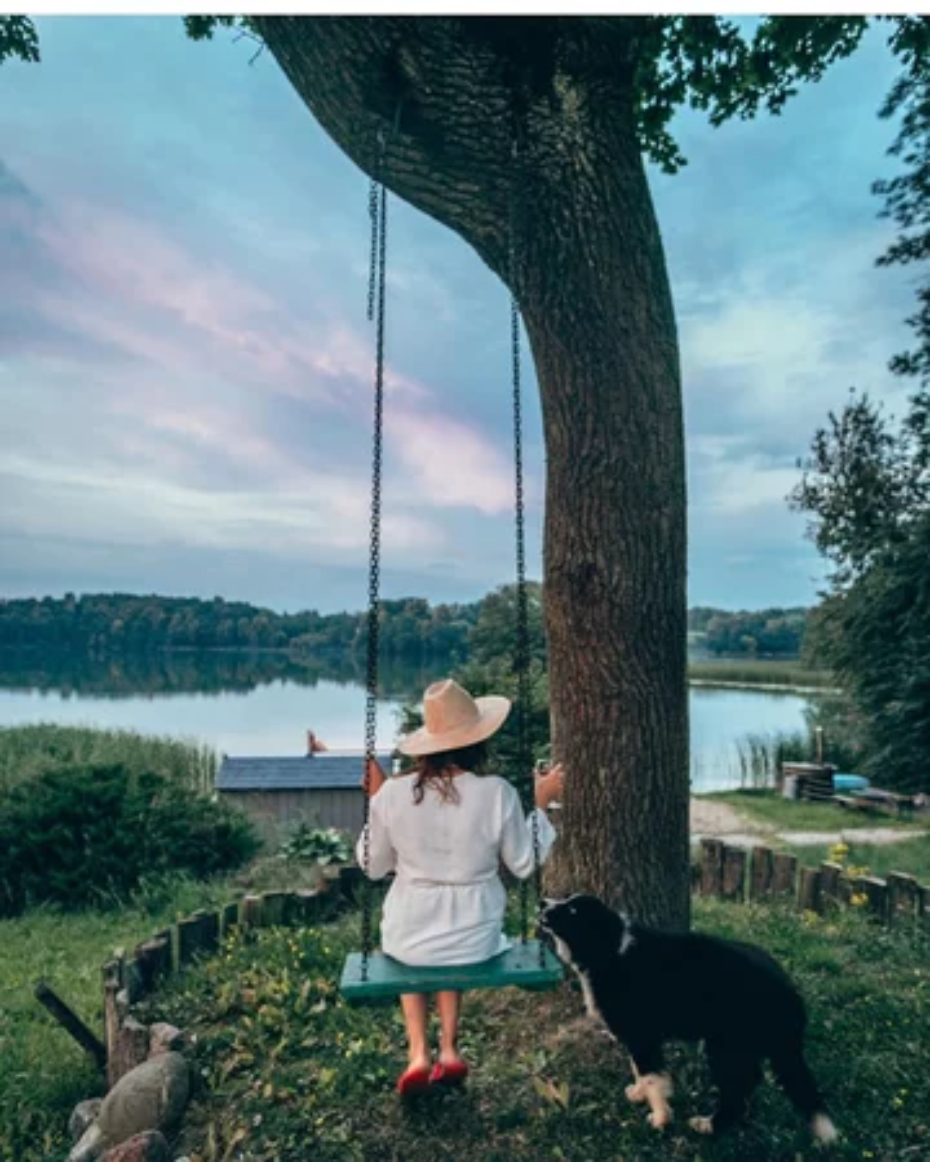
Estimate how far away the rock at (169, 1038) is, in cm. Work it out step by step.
Endpoints: (148, 1038), (185, 1038)
Physical size: about 15.2 cm
Size in pixels = 185 - 148 = 37 px
Focal length: about 860 px
Distance from the camera = focal length * physical size / size in pixels = 860 * 15.2 / 37 = 353.3 cm
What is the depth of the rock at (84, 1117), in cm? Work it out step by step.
Endpoints: (99, 1098), (69, 1136)
Physical size: about 20.6 cm
Size in pixels = sqrt((99 - 69)^2 + (1136 - 1098)^2) = 48 px
Distance from the camera = focal length * physical size / size in pixels = 860 * 20.6 / 48 = 369.1 cm
